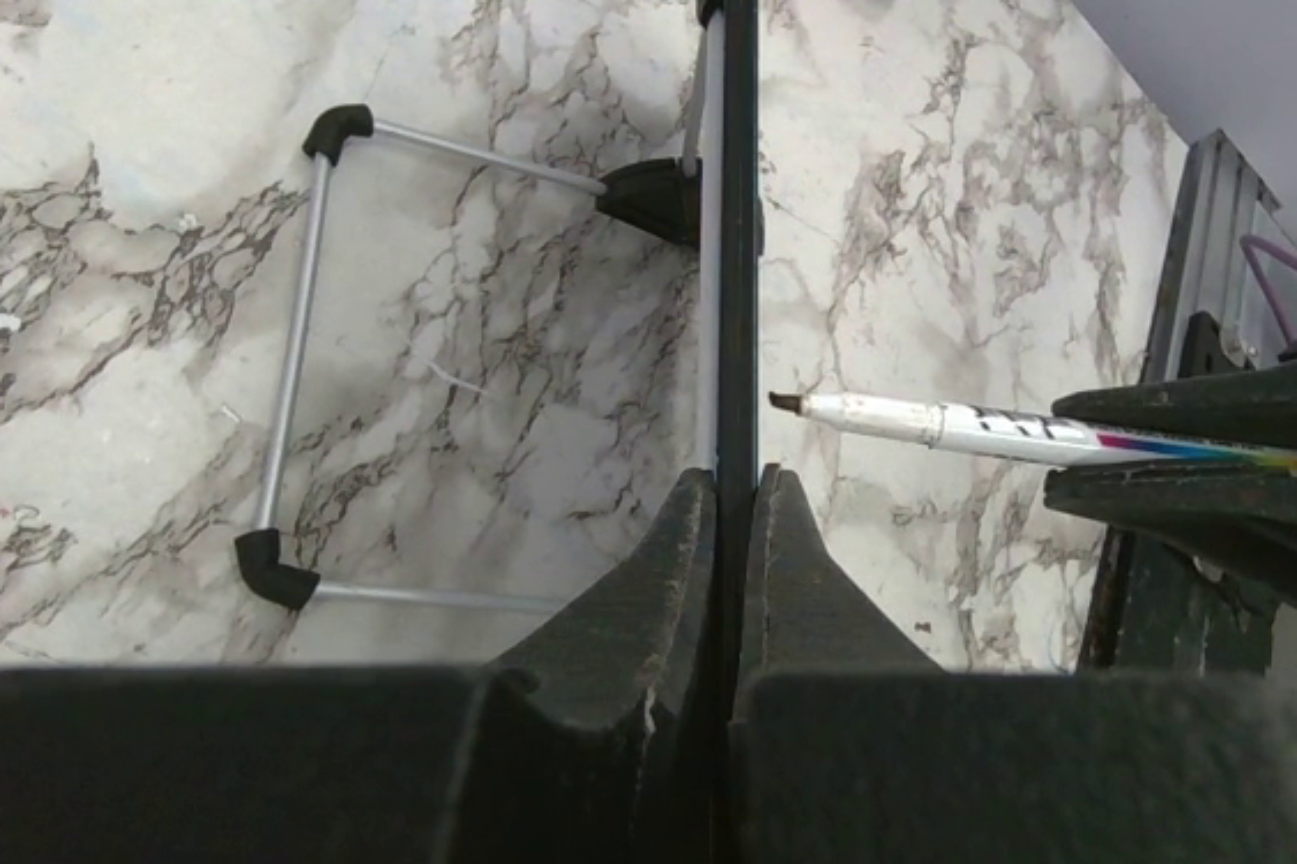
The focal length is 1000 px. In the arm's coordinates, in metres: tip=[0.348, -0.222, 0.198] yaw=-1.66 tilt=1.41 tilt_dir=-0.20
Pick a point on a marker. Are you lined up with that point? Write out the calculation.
Marker: pixel (966, 429)
Where the gripper would land, going straight down: (377, 688)
Gap right in the image ≈ 0.061 m
Gap up in the image ≈ 0.032 m
Image right, in the arm's axes = (cos(yaw), sin(yaw)) = (cos(-1.66), sin(-1.66)) = (-0.089, -0.996)
Image up, in the arm's axes = (-sin(yaw), cos(yaw)) = (0.996, -0.089)
Move = gap right * image right + gap up * image up = 0.061 * (-0.089, -0.996) + 0.032 * (0.996, -0.089) = (0.026, -0.064) m
Target = tip + move = (0.348, -0.222) + (0.026, -0.064) = (0.374, -0.286) m
Length of the move = sqrt(0.026^2 + (-0.064)^2) = 0.069 m
Lined up (within 0.02 m)? 0.069 >= 0.02, so no
